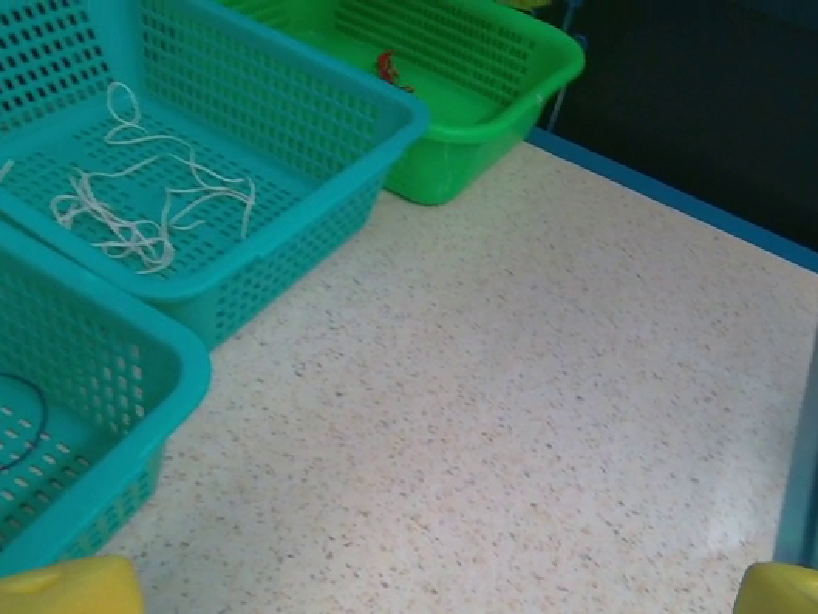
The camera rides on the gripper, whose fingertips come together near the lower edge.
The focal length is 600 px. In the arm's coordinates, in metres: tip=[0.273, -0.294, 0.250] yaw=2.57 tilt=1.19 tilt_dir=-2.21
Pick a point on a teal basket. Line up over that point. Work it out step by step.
Teal basket: at (116, 371)
Spot straight below the gripper: below the picture
Offset right in the picture ≈ -0.141 m
Offset up in the picture ≈ 0.164 m
Picture right, in the arm's axes = (cos(yaw), sin(yaw)) = (cos(2.57), sin(2.57)) = (-0.841, 0.541)
Picture up, in the arm's axes = (-sin(yaw), cos(yaw)) = (-0.541, -0.841)
Move = offset right × picture right + offset up × picture up = -0.141 × (-0.841, 0.541) + 0.164 × (-0.541, -0.841) = (0.030, -0.214) m
Target = tip + move = (0.273, -0.294) + (0.030, -0.214) = (0.303, -0.508) m
Distance to move = √(0.030² + (-0.214)²) = 0.216 m
Lined up before moving (within 0.02 m)? 0.216 ≥ 0.02, so no
